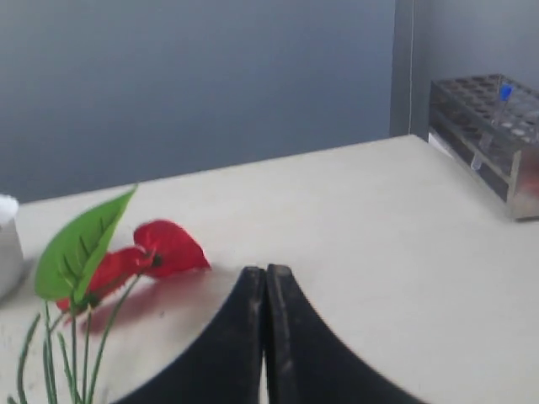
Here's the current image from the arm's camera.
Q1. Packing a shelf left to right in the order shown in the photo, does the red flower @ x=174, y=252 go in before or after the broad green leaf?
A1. after

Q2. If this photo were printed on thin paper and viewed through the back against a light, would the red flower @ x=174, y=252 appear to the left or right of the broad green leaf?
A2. left

